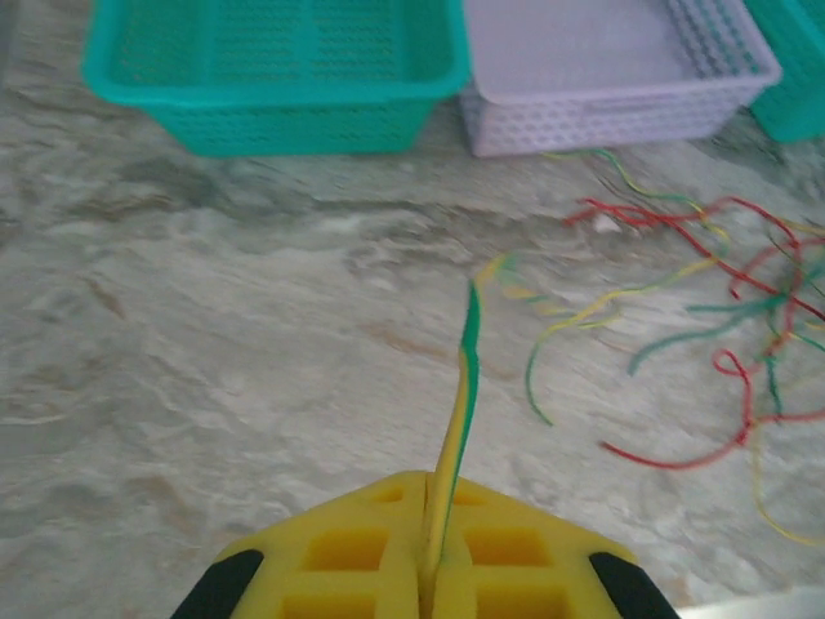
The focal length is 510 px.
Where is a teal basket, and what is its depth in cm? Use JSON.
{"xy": [374, 45], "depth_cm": 49.2}
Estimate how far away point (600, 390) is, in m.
0.379
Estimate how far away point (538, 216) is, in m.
0.434
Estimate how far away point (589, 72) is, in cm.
49.8
